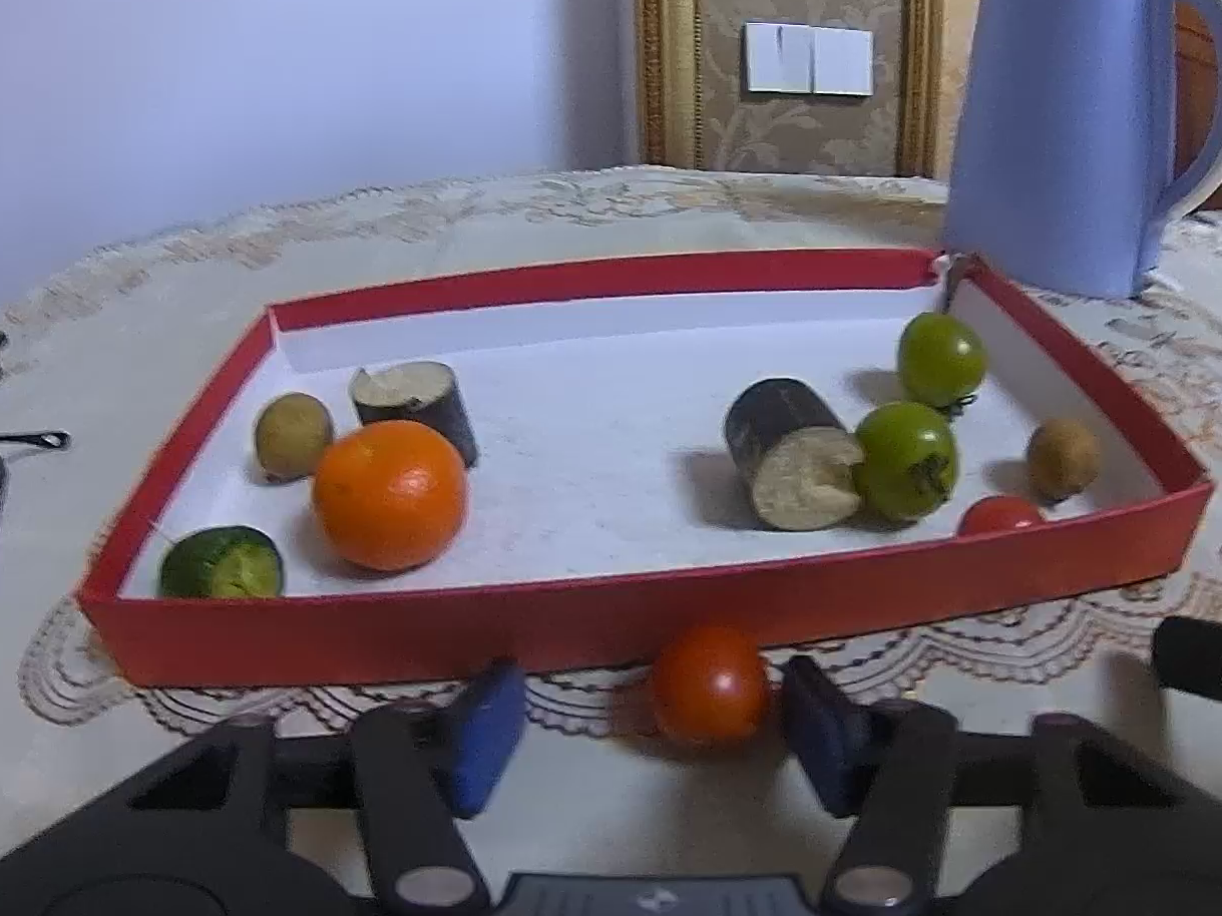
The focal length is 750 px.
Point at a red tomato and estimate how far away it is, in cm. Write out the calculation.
Location: (709, 681)
Endpoints: (700, 626), (717, 745)
Span in pixels = √((717 - 700)² + (745 - 626)²) = 120 px
Physical span ≈ 2.5 cm
Distance from the camera = focal length × physical span / span in pixels = 750 × 2.5 / 120 = 15.6 cm
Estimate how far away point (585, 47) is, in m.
0.802
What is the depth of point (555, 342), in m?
0.305
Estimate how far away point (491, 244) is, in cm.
43.5
